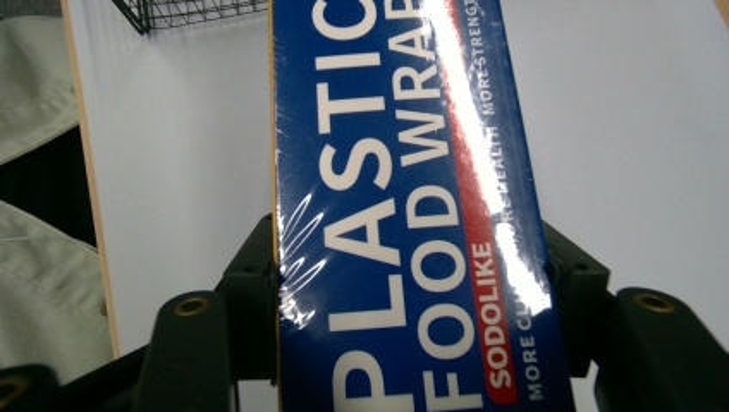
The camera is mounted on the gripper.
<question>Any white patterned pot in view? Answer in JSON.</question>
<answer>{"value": false}</answer>
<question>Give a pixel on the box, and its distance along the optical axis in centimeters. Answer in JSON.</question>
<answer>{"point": [404, 213], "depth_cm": 7.6}</answer>
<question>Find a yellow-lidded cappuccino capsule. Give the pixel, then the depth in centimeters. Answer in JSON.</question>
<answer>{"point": null, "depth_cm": null}</answer>
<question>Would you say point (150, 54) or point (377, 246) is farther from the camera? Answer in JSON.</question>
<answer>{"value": "point (150, 54)"}</answer>
